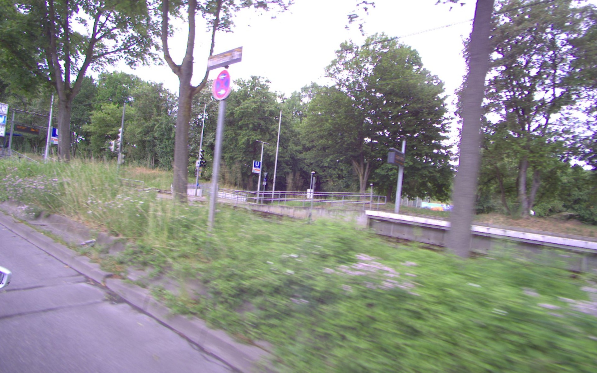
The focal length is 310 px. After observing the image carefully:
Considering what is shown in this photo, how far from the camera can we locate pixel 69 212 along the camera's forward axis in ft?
20.6

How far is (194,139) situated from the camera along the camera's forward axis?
3437cm

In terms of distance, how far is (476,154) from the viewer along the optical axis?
391 cm

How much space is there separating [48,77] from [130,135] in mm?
30894

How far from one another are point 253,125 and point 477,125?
2737cm

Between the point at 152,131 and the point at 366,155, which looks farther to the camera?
the point at 152,131

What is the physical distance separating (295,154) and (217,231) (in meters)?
26.2

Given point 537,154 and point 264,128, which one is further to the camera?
point 264,128

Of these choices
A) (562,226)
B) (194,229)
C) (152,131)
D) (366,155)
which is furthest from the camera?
(152,131)

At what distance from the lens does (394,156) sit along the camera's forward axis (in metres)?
15.9

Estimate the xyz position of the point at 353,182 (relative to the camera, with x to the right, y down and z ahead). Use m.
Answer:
(4.04, -0.92, 23.14)

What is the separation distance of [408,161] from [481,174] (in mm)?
15538

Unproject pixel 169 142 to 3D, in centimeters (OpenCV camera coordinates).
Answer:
(-1420, -552, 3351)

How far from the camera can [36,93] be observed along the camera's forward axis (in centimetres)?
1096

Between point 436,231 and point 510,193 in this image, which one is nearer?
point 436,231

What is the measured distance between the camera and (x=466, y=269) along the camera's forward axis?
11.9 ft

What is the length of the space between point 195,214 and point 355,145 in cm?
1704

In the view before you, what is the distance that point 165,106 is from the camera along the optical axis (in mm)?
36036

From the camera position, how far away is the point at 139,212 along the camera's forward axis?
5.21m

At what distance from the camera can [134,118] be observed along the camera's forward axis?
39207 millimetres

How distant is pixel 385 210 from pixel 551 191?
12086 millimetres

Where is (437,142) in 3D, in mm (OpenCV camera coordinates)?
(10648, -3917, 23800)

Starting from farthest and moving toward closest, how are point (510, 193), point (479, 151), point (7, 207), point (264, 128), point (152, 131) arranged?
point (152, 131) → point (264, 128) → point (510, 193) → point (7, 207) → point (479, 151)
